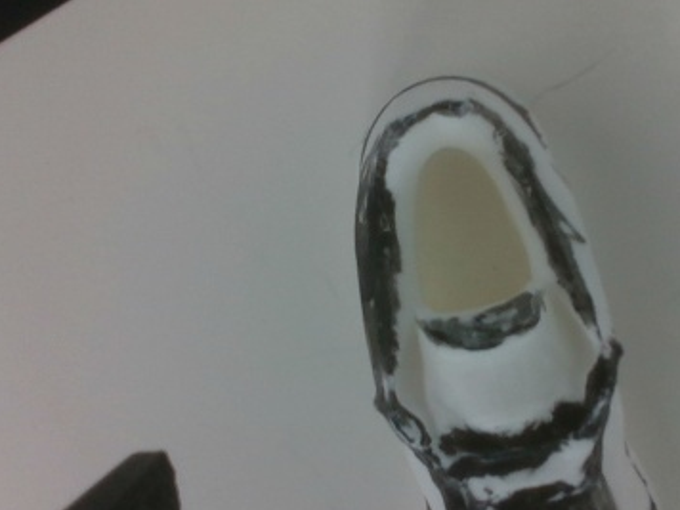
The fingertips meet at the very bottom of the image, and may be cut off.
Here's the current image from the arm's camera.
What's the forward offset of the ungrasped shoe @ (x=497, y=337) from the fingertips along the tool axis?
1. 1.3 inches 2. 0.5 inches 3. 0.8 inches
1. 1.3 inches
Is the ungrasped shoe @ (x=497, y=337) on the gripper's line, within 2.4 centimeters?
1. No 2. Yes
2. Yes
